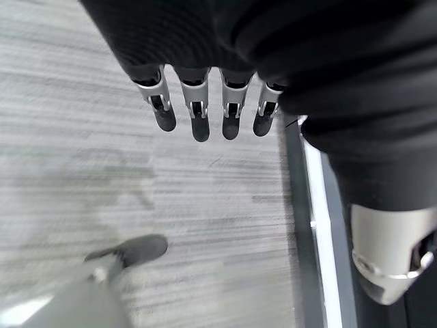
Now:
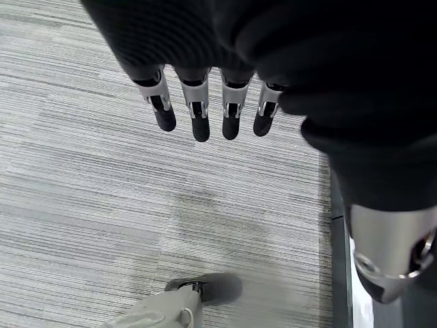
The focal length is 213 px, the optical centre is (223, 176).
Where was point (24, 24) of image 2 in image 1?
out of view
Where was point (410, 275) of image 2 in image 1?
on the gripper
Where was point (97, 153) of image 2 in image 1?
[44, 71]
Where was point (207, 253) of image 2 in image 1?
[195, 163]
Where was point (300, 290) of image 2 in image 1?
[271, 179]
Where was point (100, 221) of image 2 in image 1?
[76, 147]
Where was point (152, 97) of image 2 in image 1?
on the gripper
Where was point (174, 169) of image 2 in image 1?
hidden
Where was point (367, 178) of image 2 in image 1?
on the gripper
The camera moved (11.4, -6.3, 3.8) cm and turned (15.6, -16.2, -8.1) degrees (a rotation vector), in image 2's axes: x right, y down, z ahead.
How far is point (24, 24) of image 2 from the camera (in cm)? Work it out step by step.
In image 1: out of view, so can't triangulate
Estimated depth ≈ 65.6 cm
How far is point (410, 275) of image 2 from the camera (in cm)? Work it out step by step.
In image 1: it moves with the camera, so can't triangulate
Estimated depth ≈ 7.8 cm
